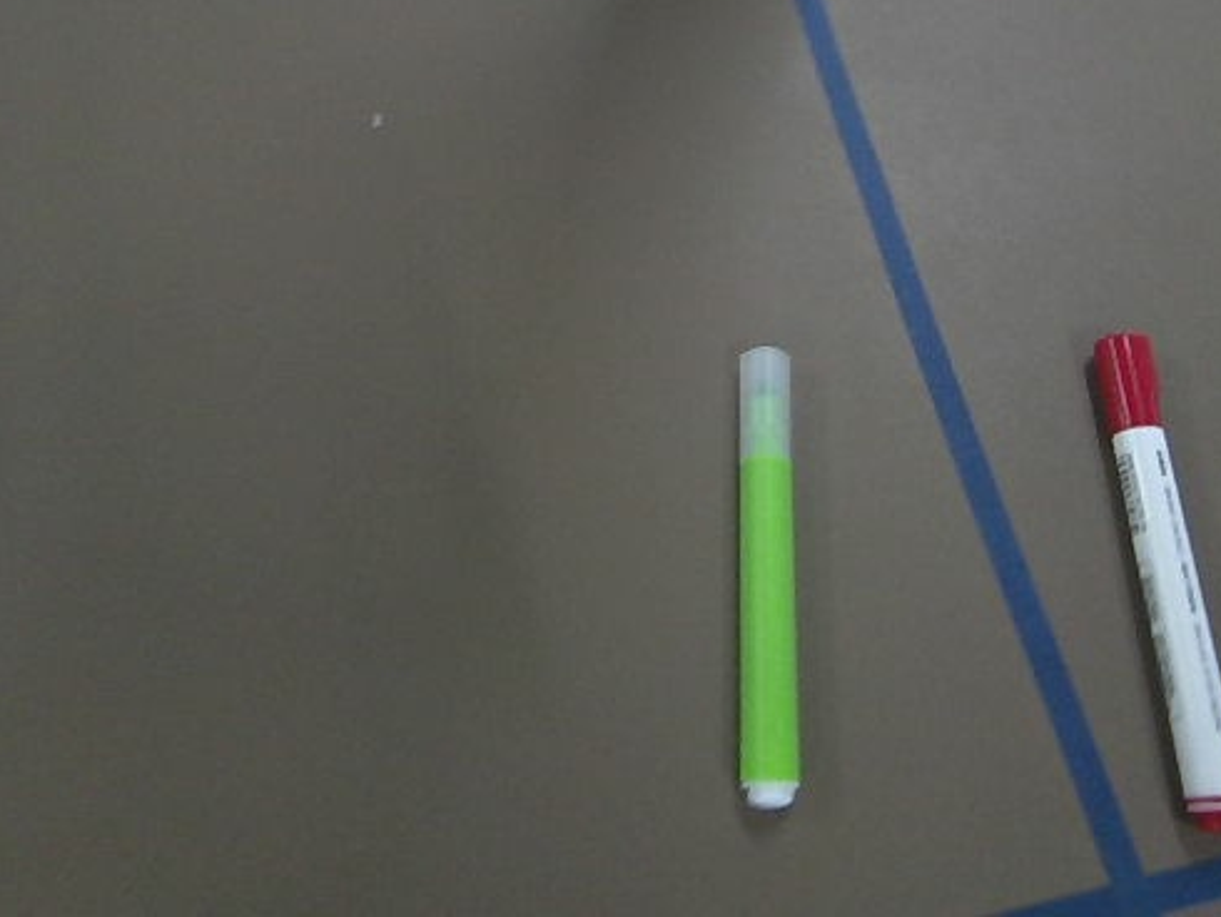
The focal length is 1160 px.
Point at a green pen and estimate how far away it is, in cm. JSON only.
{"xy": [771, 693], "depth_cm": 32.1}
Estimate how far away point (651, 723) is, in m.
0.327
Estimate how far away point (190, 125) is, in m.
0.406
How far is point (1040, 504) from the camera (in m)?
0.351
